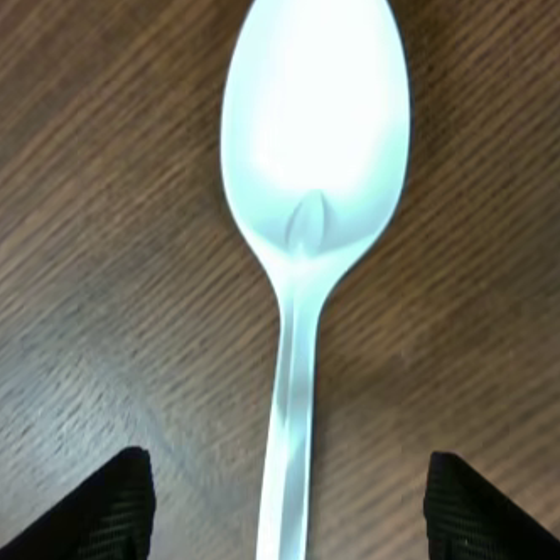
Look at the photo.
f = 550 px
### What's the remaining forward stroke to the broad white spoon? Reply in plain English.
Along the gripper's pointing direction, the broad white spoon lies ahead of the fingertips by 0.040 m.

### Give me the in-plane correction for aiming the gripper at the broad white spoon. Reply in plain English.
To line the gripper up with the broad white spoon, it should move 0.006 m right and 0.061 m up.

